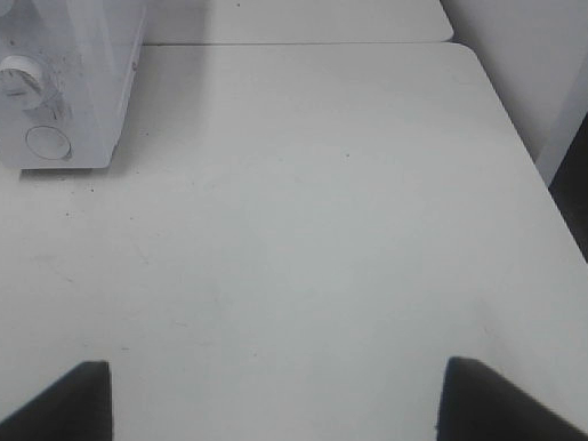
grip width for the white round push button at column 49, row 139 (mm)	36
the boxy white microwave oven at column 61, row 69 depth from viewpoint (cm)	44.1
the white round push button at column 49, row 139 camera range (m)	0.490
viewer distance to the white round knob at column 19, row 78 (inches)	16.8
